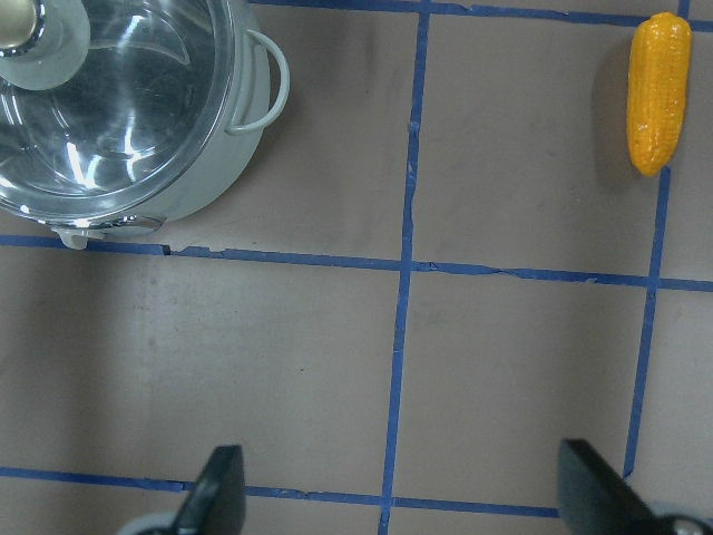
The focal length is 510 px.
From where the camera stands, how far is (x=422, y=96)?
0.481m

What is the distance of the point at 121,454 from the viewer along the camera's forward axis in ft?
1.705

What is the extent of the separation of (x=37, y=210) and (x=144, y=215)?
0.247 ft

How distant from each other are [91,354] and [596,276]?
499mm

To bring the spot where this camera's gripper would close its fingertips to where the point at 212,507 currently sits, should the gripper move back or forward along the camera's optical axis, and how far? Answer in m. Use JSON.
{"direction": "back", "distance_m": 0.044}

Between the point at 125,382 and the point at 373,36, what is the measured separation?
1.356 feet

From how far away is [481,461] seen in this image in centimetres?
51.2

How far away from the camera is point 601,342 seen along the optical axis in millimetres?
499

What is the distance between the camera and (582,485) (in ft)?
0.423

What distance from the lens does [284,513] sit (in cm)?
52.1

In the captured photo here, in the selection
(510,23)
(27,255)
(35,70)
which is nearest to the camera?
(35,70)

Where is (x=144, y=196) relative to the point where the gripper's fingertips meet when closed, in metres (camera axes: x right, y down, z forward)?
(-0.167, -0.108, 0.208)

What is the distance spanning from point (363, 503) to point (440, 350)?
17.4cm

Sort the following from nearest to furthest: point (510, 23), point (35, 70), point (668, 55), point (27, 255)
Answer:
point (35, 70) → point (668, 55) → point (510, 23) → point (27, 255)

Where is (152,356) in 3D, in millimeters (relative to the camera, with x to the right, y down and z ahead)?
(-209, 91, 509)

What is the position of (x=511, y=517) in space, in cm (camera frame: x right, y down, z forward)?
(15.0, 25.5, 51.7)

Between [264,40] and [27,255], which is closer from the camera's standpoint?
[264,40]

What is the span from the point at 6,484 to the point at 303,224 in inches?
16.11

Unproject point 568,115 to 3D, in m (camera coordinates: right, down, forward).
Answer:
(0.191, -0.138, 0.479)

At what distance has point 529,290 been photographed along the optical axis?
0.496 metres

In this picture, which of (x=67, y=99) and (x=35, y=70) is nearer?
(x=35, y=70)

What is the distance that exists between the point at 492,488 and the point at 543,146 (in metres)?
0.338

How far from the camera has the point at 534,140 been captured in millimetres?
482

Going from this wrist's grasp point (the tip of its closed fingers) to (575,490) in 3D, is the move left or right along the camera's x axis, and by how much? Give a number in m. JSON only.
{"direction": "right", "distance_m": 0.044}

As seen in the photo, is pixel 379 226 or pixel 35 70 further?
pixel 379 226

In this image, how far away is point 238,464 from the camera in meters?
0.141

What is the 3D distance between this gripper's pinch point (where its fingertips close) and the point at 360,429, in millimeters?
367
